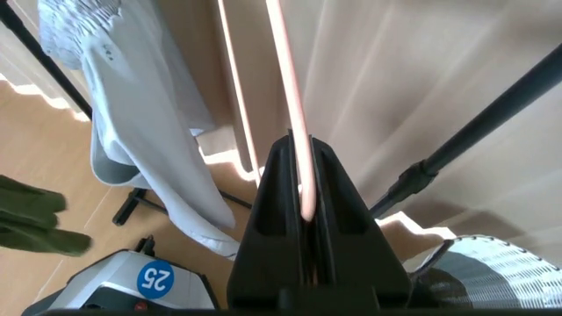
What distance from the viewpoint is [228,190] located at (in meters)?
1.172

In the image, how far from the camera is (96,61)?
21.1 centimetres

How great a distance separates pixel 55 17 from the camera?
0.205 m

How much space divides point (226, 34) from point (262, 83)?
0.474ft

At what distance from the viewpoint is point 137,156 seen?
25.9cm

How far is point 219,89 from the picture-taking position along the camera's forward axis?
0.777 metres

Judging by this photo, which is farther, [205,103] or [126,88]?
[205,103]

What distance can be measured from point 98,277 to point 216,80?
621mm

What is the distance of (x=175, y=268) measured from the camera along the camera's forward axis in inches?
31.63

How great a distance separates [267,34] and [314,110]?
216 millimetres

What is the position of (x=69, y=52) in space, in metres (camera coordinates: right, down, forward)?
(-0.164, -0.085, 0.219)

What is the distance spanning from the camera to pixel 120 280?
764mm

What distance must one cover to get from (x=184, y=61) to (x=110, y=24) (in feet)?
1.521

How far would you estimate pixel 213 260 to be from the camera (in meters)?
1.067

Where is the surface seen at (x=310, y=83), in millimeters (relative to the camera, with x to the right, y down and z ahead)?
(64, -162, 603)

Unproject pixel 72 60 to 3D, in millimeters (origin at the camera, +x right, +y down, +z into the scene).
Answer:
(-168, -82, 228)

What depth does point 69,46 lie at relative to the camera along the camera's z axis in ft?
0.703

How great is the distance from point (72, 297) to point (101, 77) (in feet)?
2.591

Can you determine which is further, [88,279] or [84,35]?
[88,279]

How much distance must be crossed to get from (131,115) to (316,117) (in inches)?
20.16
